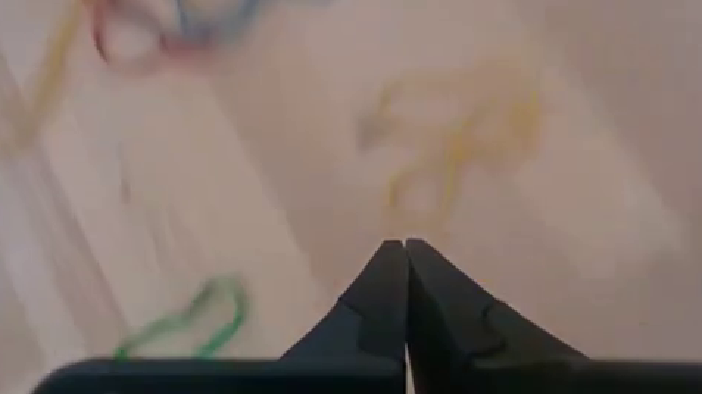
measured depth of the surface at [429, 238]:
21 cm
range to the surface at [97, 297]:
23 cm
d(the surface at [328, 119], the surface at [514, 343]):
17 cm
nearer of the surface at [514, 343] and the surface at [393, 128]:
the surface at [514, 343]
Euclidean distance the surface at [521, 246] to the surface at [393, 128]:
8 cm
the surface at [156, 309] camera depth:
23 cm
